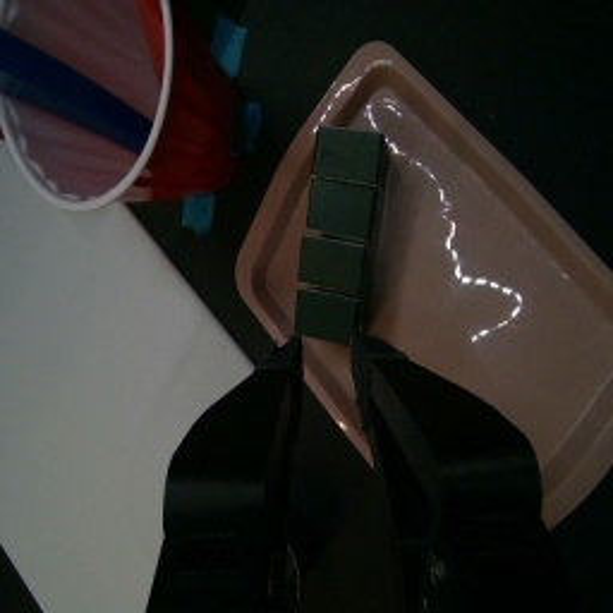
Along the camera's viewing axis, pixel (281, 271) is 10.2 in out.
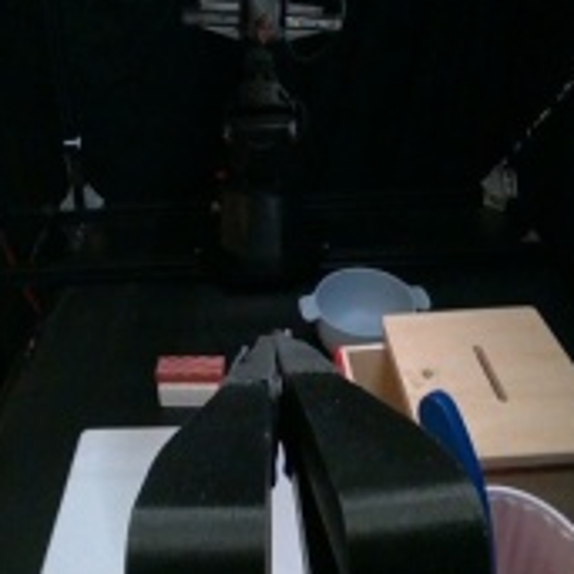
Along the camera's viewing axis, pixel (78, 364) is 23.5 in out.
